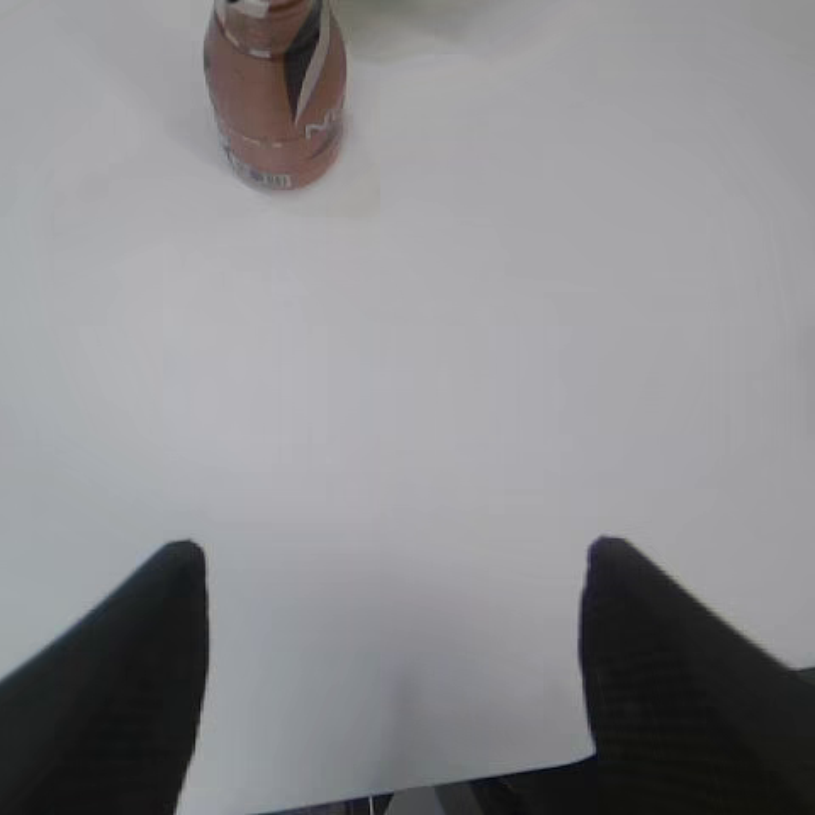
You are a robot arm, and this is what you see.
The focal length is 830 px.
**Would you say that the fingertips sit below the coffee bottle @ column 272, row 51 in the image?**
yes

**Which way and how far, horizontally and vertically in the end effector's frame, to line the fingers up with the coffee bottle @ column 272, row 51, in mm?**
left: 42 mm, up: 75 mm

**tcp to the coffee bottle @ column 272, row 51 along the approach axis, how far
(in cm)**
22 cm

